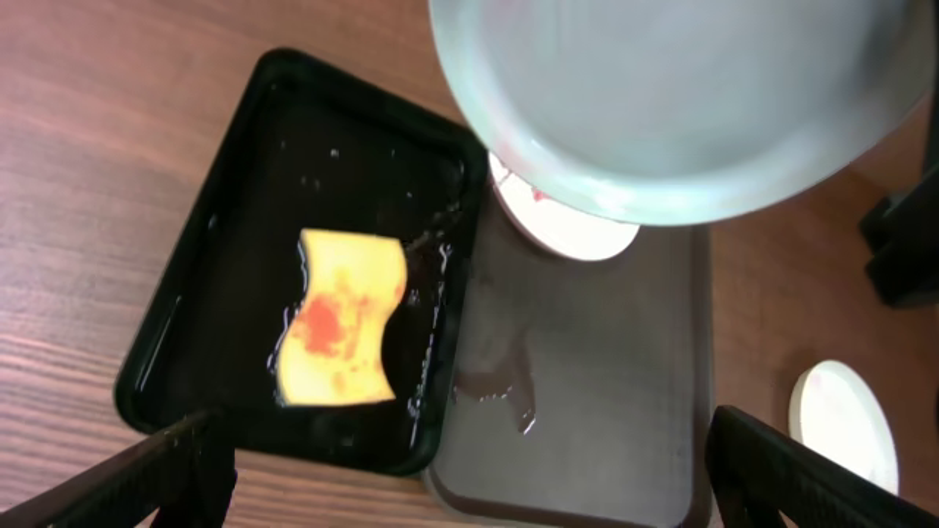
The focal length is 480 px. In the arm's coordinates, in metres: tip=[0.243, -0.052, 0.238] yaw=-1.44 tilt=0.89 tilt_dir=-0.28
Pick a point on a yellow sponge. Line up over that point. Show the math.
Yellow sponge: at (342, 317)
Spot straight below the gripper: (298, 432)
Gap right in the picture: about 0.016 m
Gap up in the picture: about 0.070 m
Picture right, in the arm's axes = (cos(yaw), sin(yaw)) = (cos(-1.44), sin(-1.44)) = (0.130, -0.991)
Picture up, in the arm's axes = (-sin(yaw), cos(yaw)) = (0.991, 0.130)
Move = gap right * picture right + gap up * picture up = 0.016 * (0.130, -0.991) + 0.070 * (0.991, 0.130) = (0.071, -0.007) m
Target = tip + move = (0.243, -0.052) + (0.071, -0.007) = (0.314, -0.059) m
Length of the move = sqrt(0.071^2 + (-0.007)^2) = 0.071 m
Lined up before the move (within 0.02 m)? 0.071 >= 0.02, so no
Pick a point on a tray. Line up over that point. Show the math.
Tray: at (616, 365)
Spot straight below the gripper: (298, 432)
Gap right in the picture: about 0.277 m
Gap up in the picture: about 0.059 m
Picture right, in the arm's axes = (cos(yaw), sin(yaw)) = (cos(-1.44), sin(-1.44)) = (0.130, -0.991)
Picture up, in the arm's axes = (-sin(yaw), cos(yaw)) = (0.991, 0.130)
Move = gap right * picture right + gap up * picture up = 0.277 * (0.130, -0.991) + 0.059 * (0.991, 0.130) = (0.094, -0.267) m
Target = tip + move = (0.243, -0.052) + (0.094, -0.267) = (0.337, -0.319) m
Length of the move = sqrt(0.094^2 + (-0.267)^2) = 0.283 m
Lined up before the move (within 0.02 m)? 0.283 >= 0.02, so no
